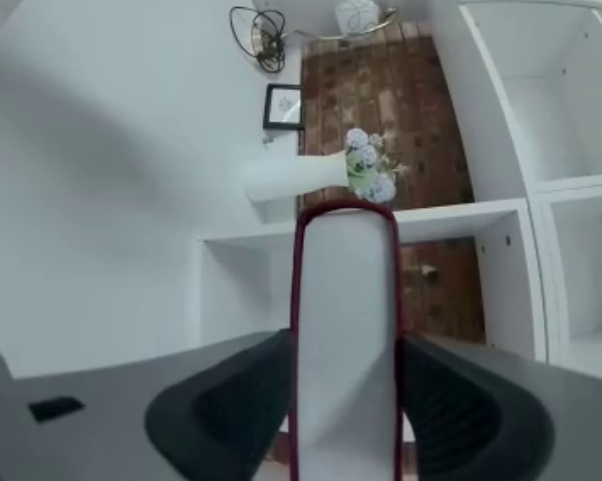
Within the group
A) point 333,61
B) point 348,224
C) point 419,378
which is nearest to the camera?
point 419,378

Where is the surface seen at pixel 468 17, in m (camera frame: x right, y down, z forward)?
(0.291, -0.406, 0.297)

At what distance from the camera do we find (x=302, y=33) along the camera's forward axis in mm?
626

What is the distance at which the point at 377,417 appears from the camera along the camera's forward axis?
106mm

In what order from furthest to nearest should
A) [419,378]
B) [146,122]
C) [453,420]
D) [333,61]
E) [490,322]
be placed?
1. [333,61]
2. [490,322]
3. [146,122]
4. [419,378]
5. [453,420]

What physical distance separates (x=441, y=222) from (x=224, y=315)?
1.317ft

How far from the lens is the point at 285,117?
0.661 m

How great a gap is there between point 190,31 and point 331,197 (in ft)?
1.652

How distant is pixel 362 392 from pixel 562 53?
0.829 meters

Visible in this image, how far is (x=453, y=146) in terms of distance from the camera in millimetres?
567

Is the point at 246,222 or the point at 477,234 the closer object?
the point at 477,234

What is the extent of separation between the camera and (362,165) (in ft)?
1.532

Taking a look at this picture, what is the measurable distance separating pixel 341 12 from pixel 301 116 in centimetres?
31.2

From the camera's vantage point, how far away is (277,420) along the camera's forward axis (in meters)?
0.105

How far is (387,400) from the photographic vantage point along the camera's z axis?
105 mm

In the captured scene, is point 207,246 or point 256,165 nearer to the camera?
point 207,246

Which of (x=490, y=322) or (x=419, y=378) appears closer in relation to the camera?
(x=419, y=378)

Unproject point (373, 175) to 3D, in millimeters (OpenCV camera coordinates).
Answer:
(140, -126, 471)

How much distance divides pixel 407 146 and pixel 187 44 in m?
0.571

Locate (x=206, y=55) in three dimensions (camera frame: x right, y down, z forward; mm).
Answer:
(-212, -373, 448)

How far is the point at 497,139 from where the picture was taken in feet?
1.015

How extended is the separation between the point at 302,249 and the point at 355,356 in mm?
57

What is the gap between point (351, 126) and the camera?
694 millimetres
